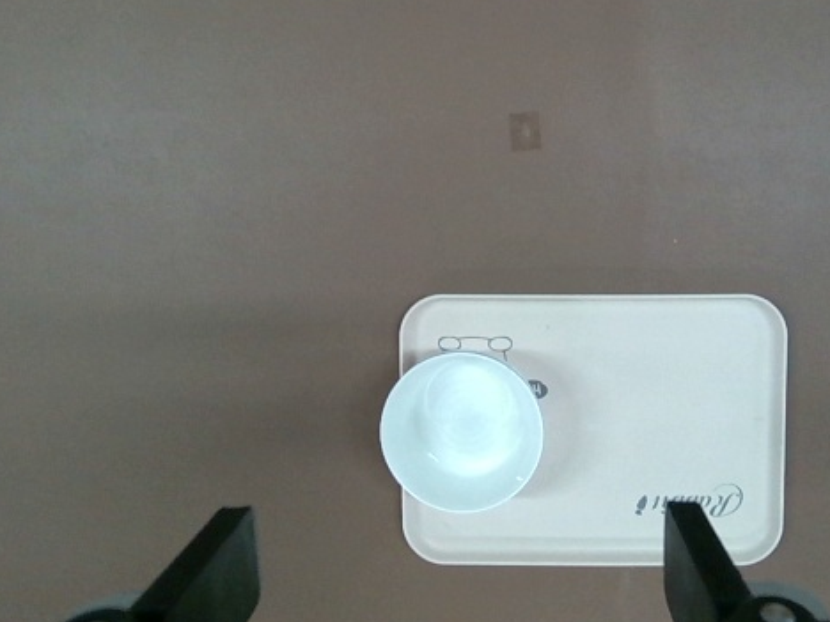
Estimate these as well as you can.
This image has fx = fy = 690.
### How far past the fingertips, in the pointing direction, is the beige tray at column 715, row 355 in meters? Number only.
0.382

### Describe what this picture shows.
Seen from above, a pale, empty bowl sits at the left side of a white rectangular tray with line drawings and lettering, on a plain brown surface, with two dark gripper fingers at the bottom edge.

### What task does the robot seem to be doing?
Placing or picking up a bowl

### does the gripper need to shift left to line up with the white bowl at column 458, row 435
(yes/no)
Yes

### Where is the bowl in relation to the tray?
The bowl is on the left part of the tray, slightly overlapping its edge.

